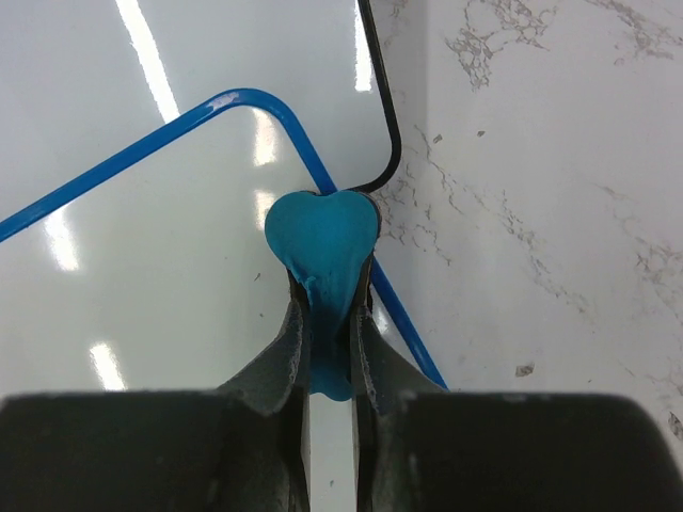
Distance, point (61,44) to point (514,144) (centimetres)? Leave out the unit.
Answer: 26.6
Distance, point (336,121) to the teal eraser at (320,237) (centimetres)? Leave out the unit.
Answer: 11.8
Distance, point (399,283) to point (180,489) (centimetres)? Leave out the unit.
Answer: 22.5
